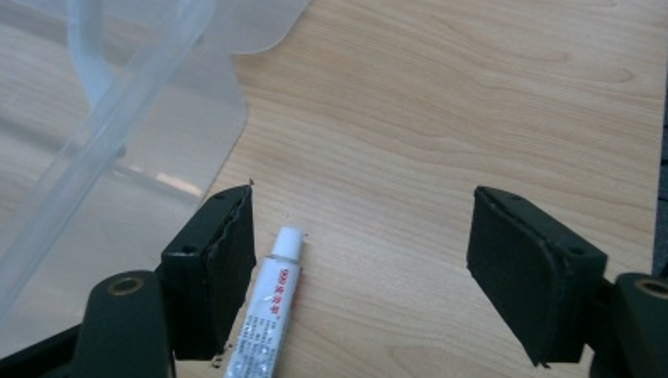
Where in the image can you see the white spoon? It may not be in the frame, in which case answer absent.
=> absent
Between the surface at (375, 92) and the surface at (545, 104), how far is it (centimetres)? No need to be exact.
=> about 11 centimeters
Please report the distance between the lens and the white tube. (in centimetres) No need to be exact. It may not be in the frame, in which case answer absent.
=> about 18 centimeters
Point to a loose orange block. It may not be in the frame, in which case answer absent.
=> absent
I need to know if the surface at (616, 114) is closer than 52 centimeters to the camera. (Y/N)
=> Y
